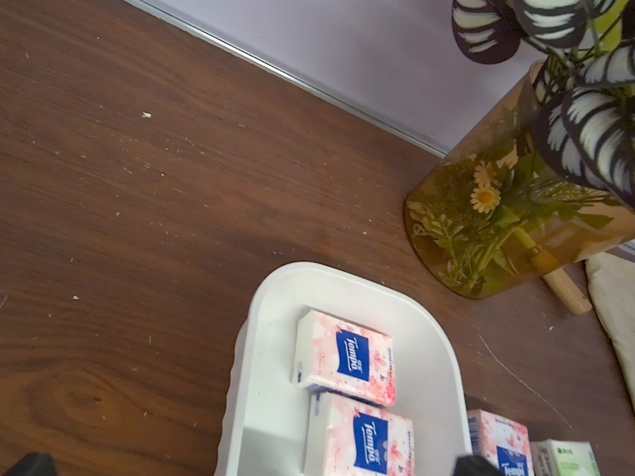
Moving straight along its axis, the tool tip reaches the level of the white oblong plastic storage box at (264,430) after 12.3 cm.
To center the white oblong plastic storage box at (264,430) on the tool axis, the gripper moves 0.1 cm to the right and 14.1 cm down.
